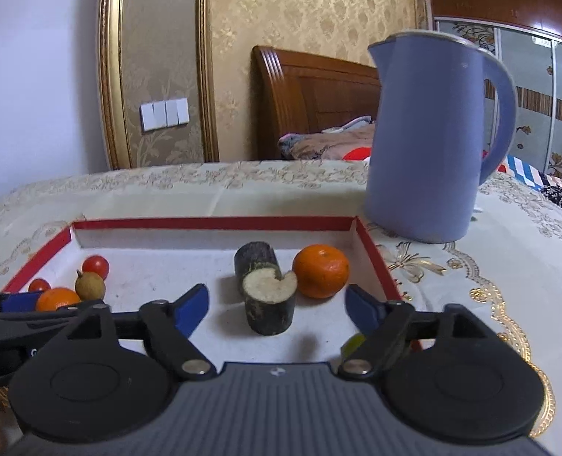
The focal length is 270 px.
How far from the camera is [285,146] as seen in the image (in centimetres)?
105.8

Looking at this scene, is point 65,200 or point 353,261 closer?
point 353,261

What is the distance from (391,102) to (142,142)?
2.684ft

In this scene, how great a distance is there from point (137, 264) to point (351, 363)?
9.59 inches

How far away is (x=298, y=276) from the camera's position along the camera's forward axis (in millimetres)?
200

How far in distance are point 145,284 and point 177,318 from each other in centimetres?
14.4

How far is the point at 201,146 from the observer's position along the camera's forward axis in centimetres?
97.7

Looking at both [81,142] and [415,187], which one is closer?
[415,187]

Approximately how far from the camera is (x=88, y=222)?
0.25m

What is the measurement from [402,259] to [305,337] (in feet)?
0.44

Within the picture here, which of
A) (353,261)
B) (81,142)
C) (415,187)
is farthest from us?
(81,142)

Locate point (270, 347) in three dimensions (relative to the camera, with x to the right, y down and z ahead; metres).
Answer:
(-0.007, 0.079, 0.169)

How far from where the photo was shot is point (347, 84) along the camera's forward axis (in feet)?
4.49

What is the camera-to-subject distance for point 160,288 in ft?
0.71

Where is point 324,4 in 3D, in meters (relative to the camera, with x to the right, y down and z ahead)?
(0.255, -1.265, 1.154)

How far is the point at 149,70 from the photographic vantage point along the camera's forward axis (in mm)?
728

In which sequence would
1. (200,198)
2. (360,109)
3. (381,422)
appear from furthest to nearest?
(360,109)
(200,198)
(381,422)

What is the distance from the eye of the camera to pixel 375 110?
1587 millimetres

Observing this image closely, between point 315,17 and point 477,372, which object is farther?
point 315,17

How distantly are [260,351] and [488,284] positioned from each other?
0.22 metres

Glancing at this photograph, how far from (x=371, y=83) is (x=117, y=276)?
179.0 centimetres

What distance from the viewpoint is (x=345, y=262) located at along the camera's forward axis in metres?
0.20

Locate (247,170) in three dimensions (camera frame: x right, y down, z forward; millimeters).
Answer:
(-62, -106, 496)
